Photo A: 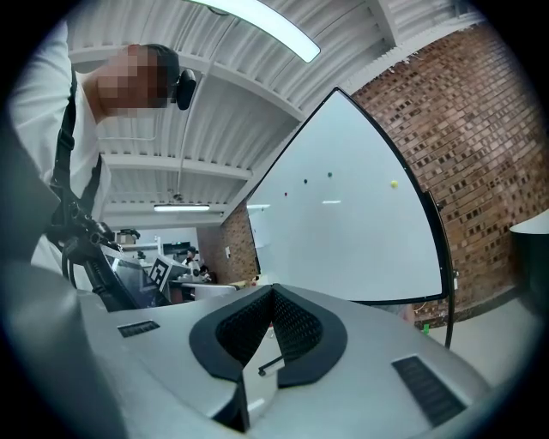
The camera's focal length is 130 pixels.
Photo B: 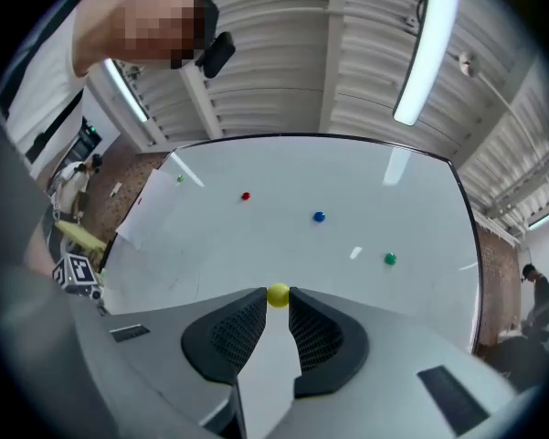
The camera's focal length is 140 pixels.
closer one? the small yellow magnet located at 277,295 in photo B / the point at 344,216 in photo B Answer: The small yellow magnet located at 277,295 in photo B and the point at 344,216 in photo B differ in depth, and the closer of them is the small yellow magnet located at 277,295 in photo B.
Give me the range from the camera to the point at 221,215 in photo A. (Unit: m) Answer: The point at 221,215 in photo A lies at roughly 3.99 m from the camera.
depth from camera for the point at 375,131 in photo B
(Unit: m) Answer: The estimated depth of the point at 375,131 in photo B from the camera is 1.20 m.
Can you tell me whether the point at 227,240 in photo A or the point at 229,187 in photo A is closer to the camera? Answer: Of the two, the point at 227,240 in photo A and the point at 229,187 in photo A, the one nearest the camera is the point at 229,187 in photo A.
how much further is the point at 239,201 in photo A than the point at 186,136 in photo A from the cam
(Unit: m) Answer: The depth gap between the point at 186,136 in photo A and the farther point at 239,201 in photo A is 1.73 m.
